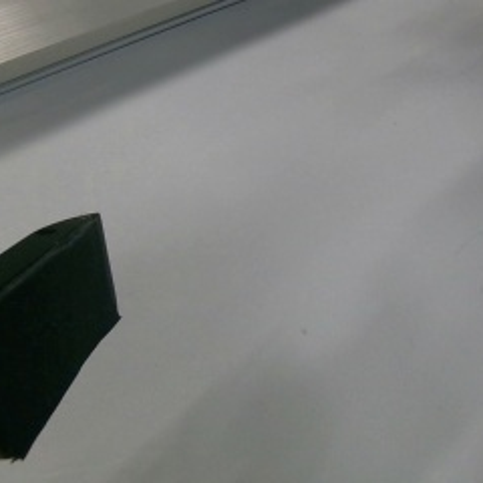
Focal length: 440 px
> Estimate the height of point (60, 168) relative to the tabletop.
Approximately 0.0 cm
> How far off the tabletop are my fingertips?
Approximately 4.8 cm
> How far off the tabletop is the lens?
Approximately 13.7 cm
